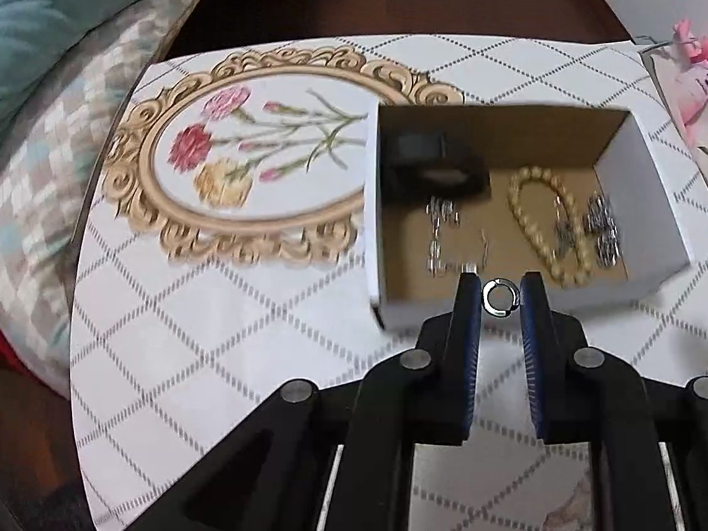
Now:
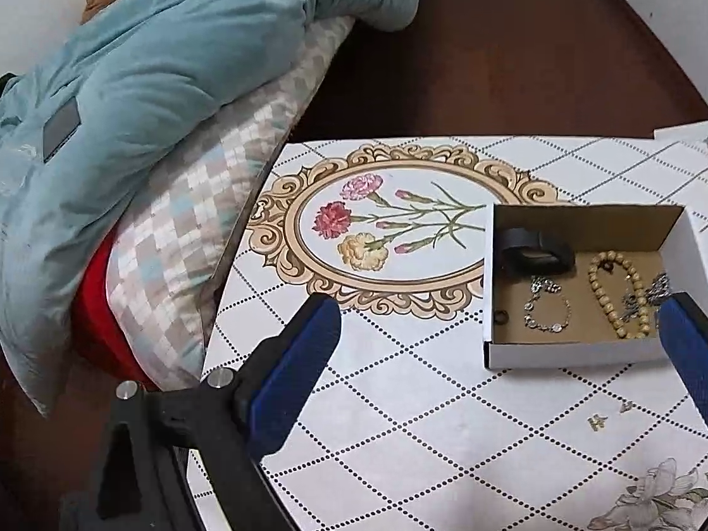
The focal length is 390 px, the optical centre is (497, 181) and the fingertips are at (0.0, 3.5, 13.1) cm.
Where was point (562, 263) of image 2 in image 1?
[473, 182]
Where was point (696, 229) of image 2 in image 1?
[645, 139]
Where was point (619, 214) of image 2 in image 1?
[544, 118]
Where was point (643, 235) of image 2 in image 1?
[576, 146]
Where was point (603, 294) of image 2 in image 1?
[529, 222]
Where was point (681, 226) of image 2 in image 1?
[625, 136]
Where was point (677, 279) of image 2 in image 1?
[621, 202]
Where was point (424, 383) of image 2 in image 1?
[305, 357]
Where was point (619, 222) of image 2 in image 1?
[544, 128]
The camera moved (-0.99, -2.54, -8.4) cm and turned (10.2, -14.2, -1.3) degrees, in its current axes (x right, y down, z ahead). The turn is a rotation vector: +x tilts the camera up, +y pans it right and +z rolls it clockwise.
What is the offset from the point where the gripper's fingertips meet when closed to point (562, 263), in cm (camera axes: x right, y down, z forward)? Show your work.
Same point in image 1: (473, 182)
Lens distortion: small
With the camera's turn undone = (473, 182) rotated by (-10.2, 14.2, 1.3) degrees = (570, 254)
Disparity in y = 254 - 263 = -9 px, too small to triangulate
Estimated depth ≈ 33.6 cm
Right of the camera ≈ 5.7 cm
Down from the camera ≈ 7.3 cm
Offset = (right, down, depth) - fingertips = (5.7, 7.3, 33.6) - (0.0, 3.5, 13.1) = (5.7, 3.8, 20.5) cm
Between the fingers? no
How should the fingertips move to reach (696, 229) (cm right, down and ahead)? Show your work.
Same point in image 1: (645, 139)
Lens distortion: too large to triangulate
Estimated depth ≈ 30.3 cm
Right of the camera ≈ 17.1 cm
Down from the camera ≈ 4.1 cm
Offset = (right, down, depth) - fingertips = (17.1, 4.1, 30.3) - (0.0, 3.5, 13.1) = (17.1, 0.6, 17.2) cm
Between the fingers? no
